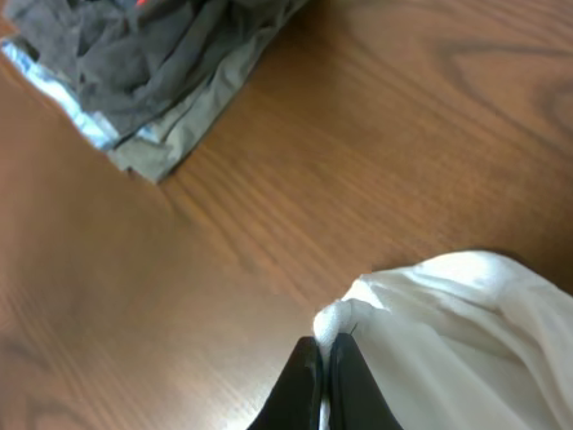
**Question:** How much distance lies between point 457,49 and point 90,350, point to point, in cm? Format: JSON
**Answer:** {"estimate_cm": 41.7}

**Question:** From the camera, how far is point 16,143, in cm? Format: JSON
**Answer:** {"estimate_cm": 51.4}

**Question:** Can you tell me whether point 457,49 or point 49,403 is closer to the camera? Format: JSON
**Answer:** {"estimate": "point 457,49"}

